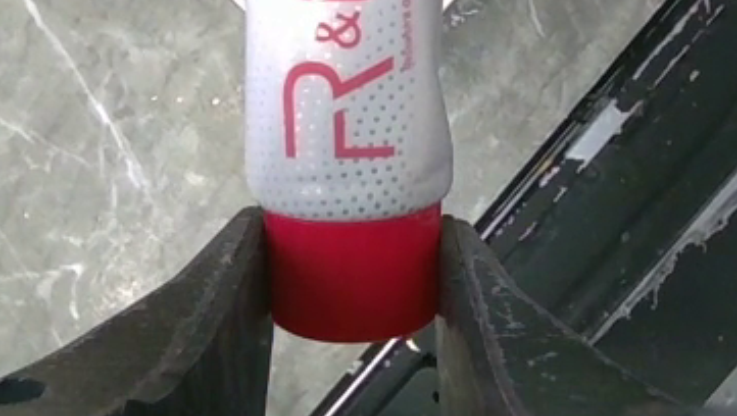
When you look at this picture and think about how far things are from the camera, which would you say is nearer, the spot at (x=305, y=229) or the spot at (x=656, y=211)? Answer in a sentence.
Depth-wise, of the spot at (x=305, y=229) and the spot at (x=656, y=211), the nearer is the spot at (x=305, y=229).

Of the spot at (x=642, y=129) and the spot at (x=272, y=68), which lies nearer to the camera? Answer in a sentence.
Weighing the spot at (x=642, y=129) against the spot at (x=272, y=68) for camera distance, the nearer is the spot at (x=272, y=68).

Tell me the distance from the viewpoint to the spot at (x=637, y=247). A rough figure will do. Answer in a sentence.
The camera sees the spot at (x=637, y=247) at a depth of 38 cm.

Tell me the distance from the viewpoint to the spot at (x=243, y=304). A rough figure will do. Answer in a sentence.
The spot at (x=243, y=304) appears at a camera distance of 10 cm.

